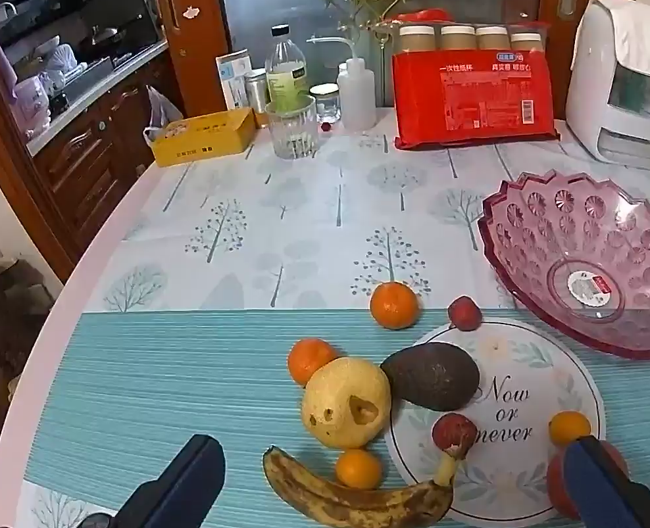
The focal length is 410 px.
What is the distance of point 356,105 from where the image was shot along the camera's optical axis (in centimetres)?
66.7

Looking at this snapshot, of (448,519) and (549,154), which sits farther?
(549,154)

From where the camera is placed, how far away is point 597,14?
1.448 feet

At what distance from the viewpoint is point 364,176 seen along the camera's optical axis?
58.2 cm

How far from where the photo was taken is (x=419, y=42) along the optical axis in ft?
1.765

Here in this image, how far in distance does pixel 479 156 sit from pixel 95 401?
24.60 inches

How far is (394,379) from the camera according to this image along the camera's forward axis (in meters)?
0.308

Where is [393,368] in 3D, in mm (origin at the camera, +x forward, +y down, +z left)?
(312, 83, -54)

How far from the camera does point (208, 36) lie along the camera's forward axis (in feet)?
2.313

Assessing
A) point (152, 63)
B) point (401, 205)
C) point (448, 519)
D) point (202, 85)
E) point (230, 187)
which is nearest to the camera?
point (448, 519)

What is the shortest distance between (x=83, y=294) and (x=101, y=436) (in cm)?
23.3

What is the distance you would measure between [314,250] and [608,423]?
36.7cm

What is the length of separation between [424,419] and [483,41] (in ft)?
1.888

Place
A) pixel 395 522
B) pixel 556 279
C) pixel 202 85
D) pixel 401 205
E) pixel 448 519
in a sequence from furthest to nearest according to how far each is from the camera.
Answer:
1. pixel 202 85
2. pixel 401 205
3. pixel 556 279
4. pixel 448 519
5. pixel 395 522

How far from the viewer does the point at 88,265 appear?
54.2 cm

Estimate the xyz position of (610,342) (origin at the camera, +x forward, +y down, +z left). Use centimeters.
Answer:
(26.9, 5.8, -23.4)

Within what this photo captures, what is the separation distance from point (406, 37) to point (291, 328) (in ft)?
1.505

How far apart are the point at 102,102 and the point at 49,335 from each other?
138.1 centimetres

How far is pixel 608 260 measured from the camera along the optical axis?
1.319ft

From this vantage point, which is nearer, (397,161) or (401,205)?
(401,205)

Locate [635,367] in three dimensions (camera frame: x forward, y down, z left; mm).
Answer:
(305, 94, -306)

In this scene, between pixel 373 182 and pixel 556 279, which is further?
pixel 373 182

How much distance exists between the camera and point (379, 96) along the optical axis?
2.546 feet
